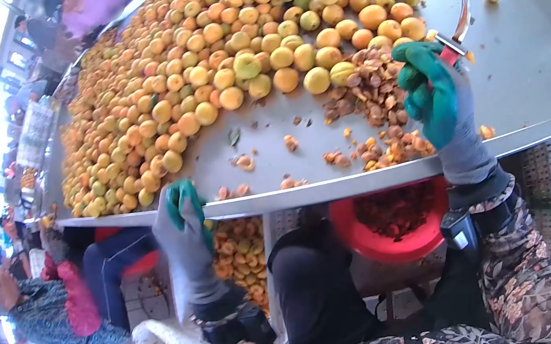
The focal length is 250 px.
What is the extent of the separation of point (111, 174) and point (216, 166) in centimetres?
35.5

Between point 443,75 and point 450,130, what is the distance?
0.180 ft

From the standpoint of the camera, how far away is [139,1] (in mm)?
902

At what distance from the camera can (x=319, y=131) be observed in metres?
0.400

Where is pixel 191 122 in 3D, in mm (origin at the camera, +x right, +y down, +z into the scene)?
(-176, -97, 485)

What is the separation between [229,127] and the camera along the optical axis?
47.8 cm

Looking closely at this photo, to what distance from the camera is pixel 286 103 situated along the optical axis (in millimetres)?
434

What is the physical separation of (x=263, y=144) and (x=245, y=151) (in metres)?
0.038

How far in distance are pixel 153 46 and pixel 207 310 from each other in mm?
647

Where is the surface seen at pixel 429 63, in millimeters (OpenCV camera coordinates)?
(146, -102, 187)

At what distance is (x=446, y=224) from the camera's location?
214mm

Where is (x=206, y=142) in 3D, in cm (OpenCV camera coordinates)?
(-14.4, -5.8, 50.0)

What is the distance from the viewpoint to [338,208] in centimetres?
52.9

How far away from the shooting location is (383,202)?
0.617 m

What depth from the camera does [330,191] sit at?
330 millimetres

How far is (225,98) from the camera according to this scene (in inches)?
17.70
